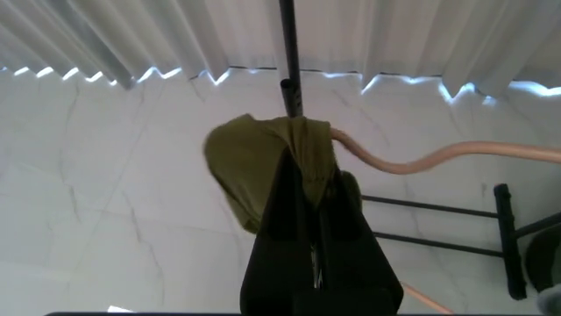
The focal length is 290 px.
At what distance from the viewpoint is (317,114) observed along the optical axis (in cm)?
137.3

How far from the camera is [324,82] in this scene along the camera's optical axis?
145.7 cm

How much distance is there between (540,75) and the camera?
1196 mm

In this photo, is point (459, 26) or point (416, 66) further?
point (416, 66)

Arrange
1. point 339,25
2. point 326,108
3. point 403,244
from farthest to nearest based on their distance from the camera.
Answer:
point 326,108 → point 339,25 → point 403,244

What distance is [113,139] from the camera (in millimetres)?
1472

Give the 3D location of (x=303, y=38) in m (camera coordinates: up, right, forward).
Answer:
(0.556, 0.114, 1.310)

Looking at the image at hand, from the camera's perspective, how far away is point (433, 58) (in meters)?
1.262

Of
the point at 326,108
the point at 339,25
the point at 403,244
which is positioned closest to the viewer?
the point at 403,244

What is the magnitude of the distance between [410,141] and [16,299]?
175.8 centimetres

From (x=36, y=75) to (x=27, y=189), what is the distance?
0.849 metres

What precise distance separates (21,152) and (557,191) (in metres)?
2.489

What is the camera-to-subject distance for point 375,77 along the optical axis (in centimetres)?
140.5

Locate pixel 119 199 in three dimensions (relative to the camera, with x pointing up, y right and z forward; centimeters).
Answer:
(-19.2, -74.0, 130.6)

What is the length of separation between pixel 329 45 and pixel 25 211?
1628 mm

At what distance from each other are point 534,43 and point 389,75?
0.540 meters

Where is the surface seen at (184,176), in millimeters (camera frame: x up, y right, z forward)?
(-86, -440, 1319)

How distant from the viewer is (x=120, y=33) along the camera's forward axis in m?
1.397

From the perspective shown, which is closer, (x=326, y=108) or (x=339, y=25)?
(x=339, y=25)

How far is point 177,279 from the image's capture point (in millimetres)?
1101

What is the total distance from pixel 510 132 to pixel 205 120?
1.391 meters

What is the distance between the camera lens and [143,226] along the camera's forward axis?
1232mm

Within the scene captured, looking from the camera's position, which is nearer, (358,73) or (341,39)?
(341,39)
